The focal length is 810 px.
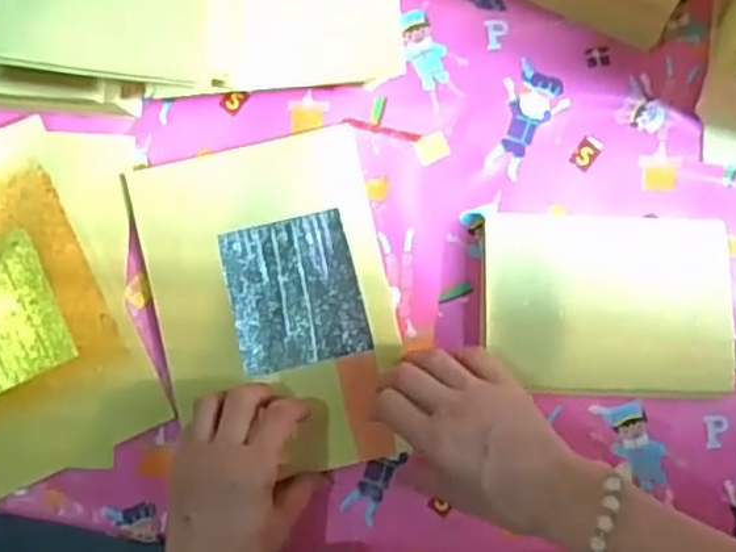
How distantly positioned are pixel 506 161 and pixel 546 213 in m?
0.046

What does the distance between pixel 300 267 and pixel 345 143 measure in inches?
3.69

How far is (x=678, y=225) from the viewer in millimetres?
561

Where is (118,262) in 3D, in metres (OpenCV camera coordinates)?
(-0.173, -0.010, 0.556)

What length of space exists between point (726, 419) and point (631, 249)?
133mm

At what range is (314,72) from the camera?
1.721ft

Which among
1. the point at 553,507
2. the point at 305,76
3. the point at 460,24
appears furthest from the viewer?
the point at 460,24

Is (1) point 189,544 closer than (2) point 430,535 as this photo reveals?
Yes

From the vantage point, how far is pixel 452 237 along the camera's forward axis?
56.6 cm

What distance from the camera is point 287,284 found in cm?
55.4

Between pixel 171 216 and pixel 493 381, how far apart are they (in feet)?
0.806

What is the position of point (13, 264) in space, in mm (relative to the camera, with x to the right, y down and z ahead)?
(-243, -8, 547)

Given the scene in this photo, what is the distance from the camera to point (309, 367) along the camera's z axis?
1.803 feet

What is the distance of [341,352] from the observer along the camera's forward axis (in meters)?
0.553

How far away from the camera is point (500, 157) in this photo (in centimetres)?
57.3

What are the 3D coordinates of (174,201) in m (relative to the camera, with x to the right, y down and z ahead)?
(-0.135, -0.052, 0.560)

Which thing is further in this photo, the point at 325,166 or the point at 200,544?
the point at 325,166

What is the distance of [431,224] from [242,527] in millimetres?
238

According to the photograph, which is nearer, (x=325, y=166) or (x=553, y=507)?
(x=553, y=507)

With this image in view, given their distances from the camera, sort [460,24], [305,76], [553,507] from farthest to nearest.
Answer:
[460,24] → [305,76] → [553,507]

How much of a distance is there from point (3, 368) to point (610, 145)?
0.448 metres

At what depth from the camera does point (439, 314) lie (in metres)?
0.562

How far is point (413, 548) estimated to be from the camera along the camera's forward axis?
54.6 cm
